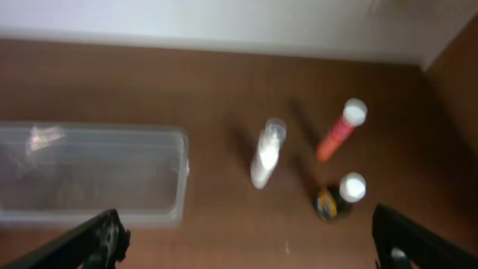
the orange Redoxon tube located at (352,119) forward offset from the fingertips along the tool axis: 27.6 centimetres
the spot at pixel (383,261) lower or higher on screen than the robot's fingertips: lower
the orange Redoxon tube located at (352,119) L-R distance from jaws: 17.6 centimetres right
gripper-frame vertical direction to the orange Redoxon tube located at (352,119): down
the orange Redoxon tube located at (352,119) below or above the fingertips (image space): above
